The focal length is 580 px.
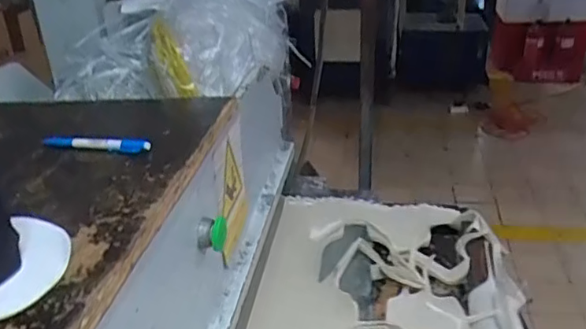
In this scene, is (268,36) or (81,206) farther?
(268,36)

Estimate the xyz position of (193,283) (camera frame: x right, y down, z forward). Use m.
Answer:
(-0.116, 0.139, 0.672)

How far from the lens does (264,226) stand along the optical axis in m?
0.89

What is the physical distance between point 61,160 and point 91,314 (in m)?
0.28

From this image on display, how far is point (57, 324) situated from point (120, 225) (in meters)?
0.12

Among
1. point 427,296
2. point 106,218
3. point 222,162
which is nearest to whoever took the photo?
point 106,218

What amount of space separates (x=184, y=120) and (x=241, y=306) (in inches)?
9.81

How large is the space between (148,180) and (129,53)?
50.8 cm

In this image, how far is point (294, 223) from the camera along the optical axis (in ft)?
3.49

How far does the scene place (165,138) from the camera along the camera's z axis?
63.7 cm

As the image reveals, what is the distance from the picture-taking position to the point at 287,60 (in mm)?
1095

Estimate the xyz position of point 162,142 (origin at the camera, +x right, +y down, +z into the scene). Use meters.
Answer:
(-0.142, -0.024, 0.628)

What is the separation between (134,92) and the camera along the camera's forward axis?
0.95 metres

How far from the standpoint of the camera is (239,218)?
0.82 m

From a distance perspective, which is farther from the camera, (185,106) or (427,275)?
(427,275)

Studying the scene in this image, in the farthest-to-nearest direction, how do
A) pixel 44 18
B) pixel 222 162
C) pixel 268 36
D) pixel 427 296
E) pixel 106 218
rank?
pixel 44 18, pixel 268 36, pixel 427 296, pixel 222 162, pixel 106 218

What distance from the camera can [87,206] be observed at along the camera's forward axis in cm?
52.6

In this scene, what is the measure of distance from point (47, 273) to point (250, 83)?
531 mm

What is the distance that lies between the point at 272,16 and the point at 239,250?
42.2 cm

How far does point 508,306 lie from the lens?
0.85 metres

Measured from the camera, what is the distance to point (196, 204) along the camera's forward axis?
0.63 m

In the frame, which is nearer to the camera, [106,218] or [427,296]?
[106,218]

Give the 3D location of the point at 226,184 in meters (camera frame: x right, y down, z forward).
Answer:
(-0.086, 0.026, 0.748)
